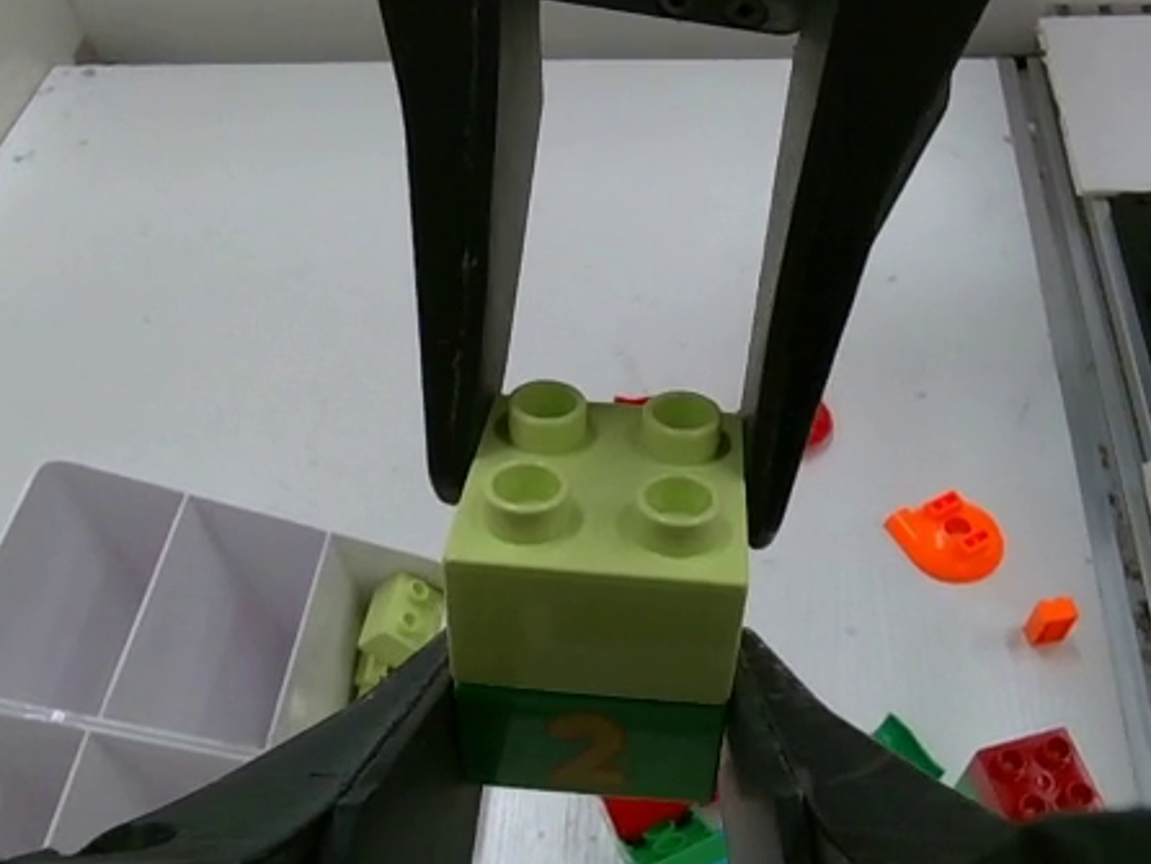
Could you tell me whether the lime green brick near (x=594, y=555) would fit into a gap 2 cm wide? no
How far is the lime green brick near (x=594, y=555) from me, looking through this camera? approximately 10.6 cm
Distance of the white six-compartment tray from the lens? approximately 36.3 cm
